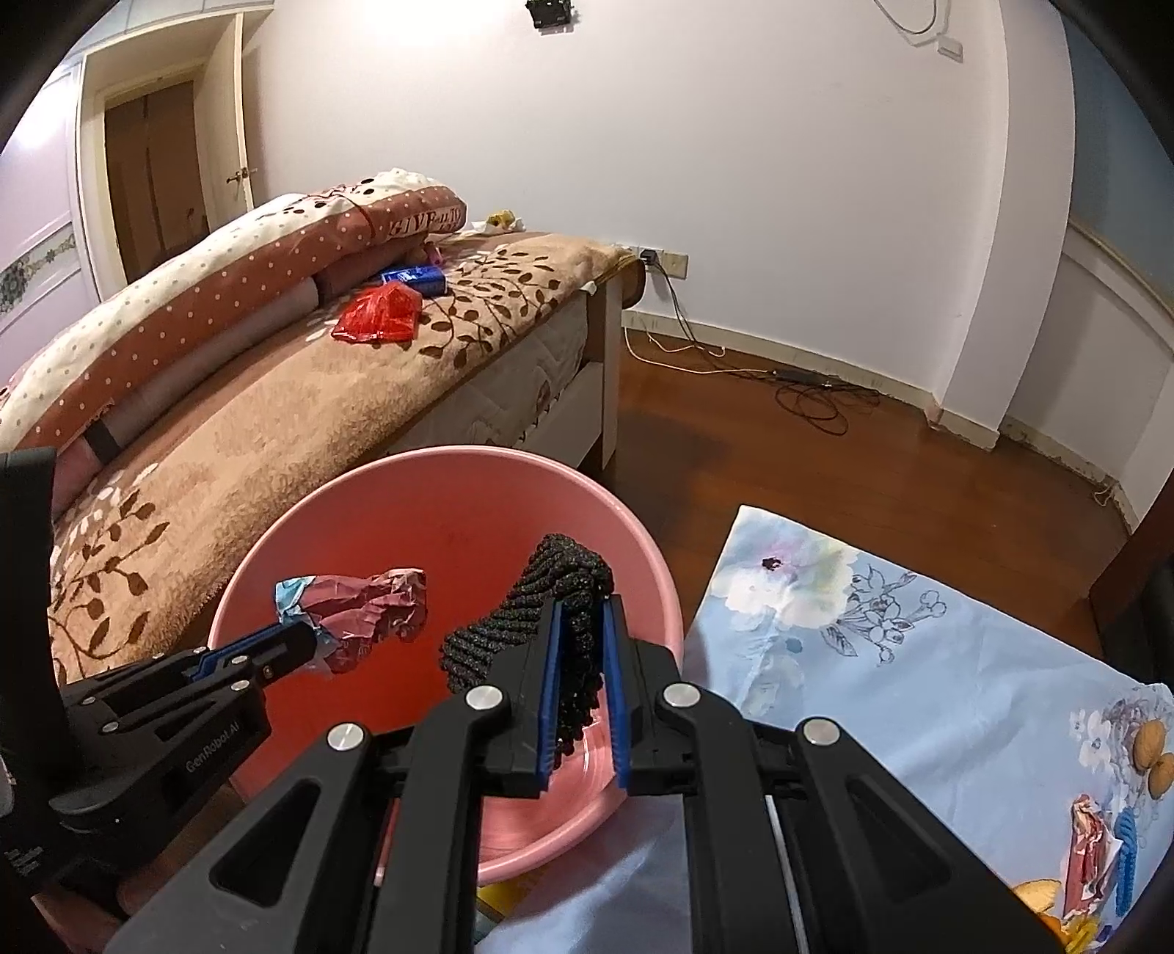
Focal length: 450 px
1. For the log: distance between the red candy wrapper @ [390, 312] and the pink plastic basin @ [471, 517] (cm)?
28.3
